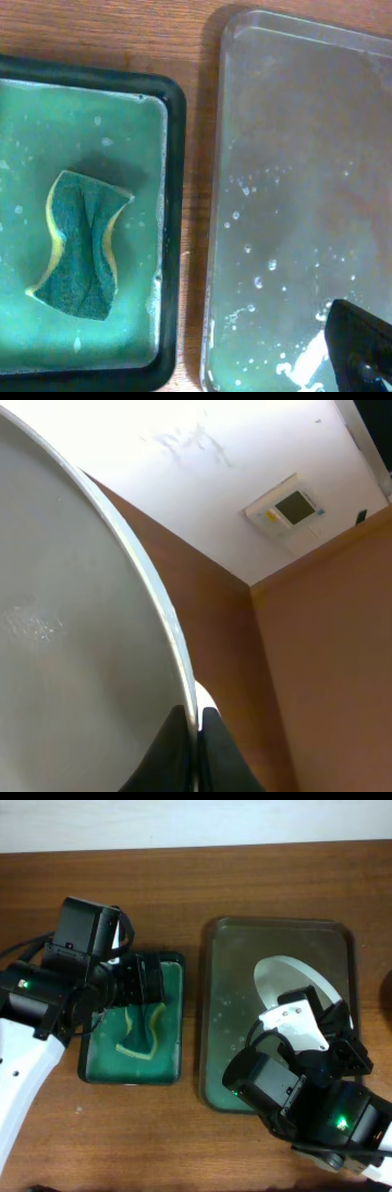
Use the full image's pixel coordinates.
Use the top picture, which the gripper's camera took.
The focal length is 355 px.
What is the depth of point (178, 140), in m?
0.335
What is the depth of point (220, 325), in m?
0.352
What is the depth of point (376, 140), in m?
0.415
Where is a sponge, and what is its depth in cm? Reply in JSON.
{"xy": [82, 245], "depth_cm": 30.5}
